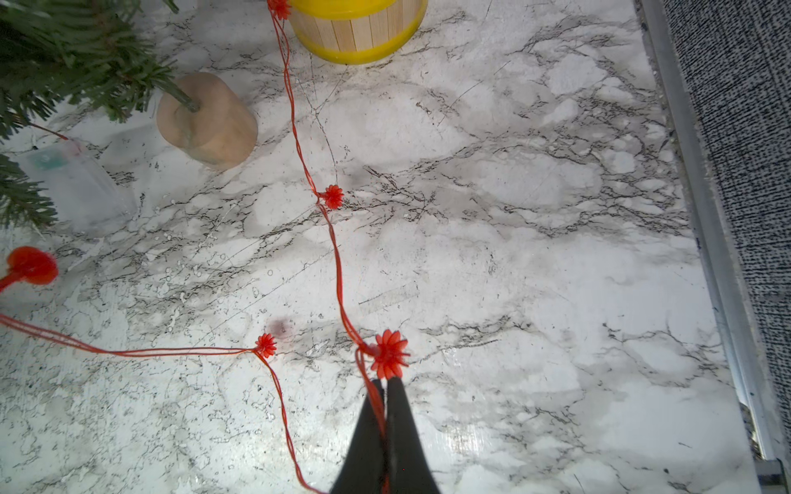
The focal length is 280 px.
(1) Side of the yellow-rimmed steamer basket at 350,31 with respect to the end effector: left or right?
Solution: Left
(2) how far do the fingers have to go forward to get to the yellow-rimmed steamer basket at 350,31
Measure in cm. No need to be exact. Say it as you would aloud.
Solution: Twenty-six centimetres
